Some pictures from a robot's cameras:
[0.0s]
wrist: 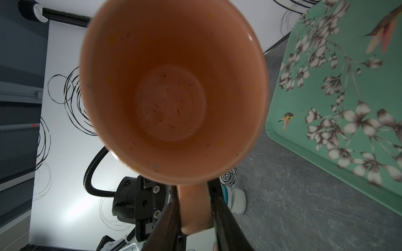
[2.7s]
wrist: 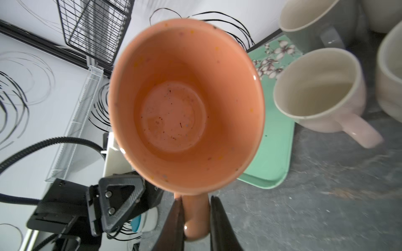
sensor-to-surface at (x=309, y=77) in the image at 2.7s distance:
0.203 metres.
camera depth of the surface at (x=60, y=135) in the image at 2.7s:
0.590 metres.
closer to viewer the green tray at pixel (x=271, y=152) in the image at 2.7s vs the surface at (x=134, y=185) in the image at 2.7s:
The surface at (x=134, y=185) in the image at 2.7s.
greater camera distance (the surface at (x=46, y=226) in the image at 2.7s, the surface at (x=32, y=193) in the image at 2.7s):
The surface at (x=32, y=193) in the image at 2.7s.
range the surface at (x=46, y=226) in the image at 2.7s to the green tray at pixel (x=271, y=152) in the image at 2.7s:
0.404 metres.
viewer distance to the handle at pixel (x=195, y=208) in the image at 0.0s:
0.079 metres.
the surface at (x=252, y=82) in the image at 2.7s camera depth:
0.078 metres.
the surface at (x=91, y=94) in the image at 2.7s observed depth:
0.640 metres.
